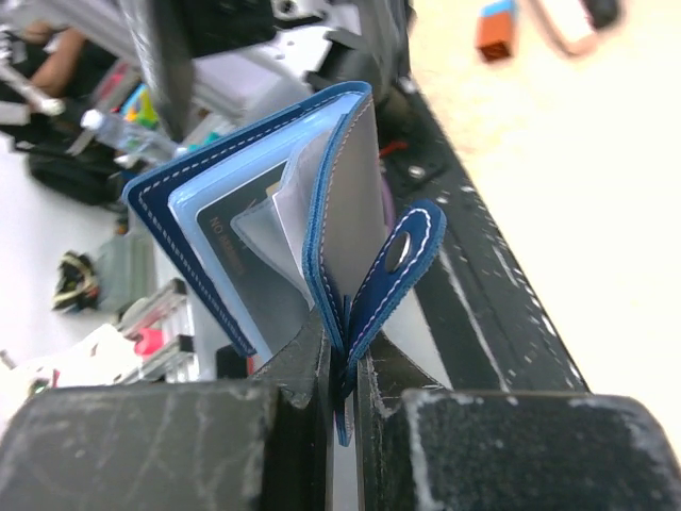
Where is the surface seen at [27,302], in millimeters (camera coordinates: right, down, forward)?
(-1651, 210, 2121)

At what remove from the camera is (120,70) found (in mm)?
1274

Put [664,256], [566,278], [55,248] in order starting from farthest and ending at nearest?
[55,248] → [566,278] → [664,256]

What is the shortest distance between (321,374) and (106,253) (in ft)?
9.190

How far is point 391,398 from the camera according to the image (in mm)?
71

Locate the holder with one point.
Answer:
(266, 224)

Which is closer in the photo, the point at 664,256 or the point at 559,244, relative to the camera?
the point at 664,256

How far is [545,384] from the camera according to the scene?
37.0 cm

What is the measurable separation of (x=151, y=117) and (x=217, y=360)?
739mm

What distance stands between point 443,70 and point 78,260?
2.427 m

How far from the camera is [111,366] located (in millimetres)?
770

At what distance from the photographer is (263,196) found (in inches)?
4.92

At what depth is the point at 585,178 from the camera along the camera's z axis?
1.286ft

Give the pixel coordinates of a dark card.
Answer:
(243, 279)

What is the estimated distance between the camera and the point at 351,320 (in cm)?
9.8

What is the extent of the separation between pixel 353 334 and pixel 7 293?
2616 millimetres

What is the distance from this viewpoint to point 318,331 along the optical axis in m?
0.112

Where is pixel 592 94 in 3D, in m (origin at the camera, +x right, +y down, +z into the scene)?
(0.238, -0.164, 0.406)

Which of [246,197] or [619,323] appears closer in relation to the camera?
[246,197]
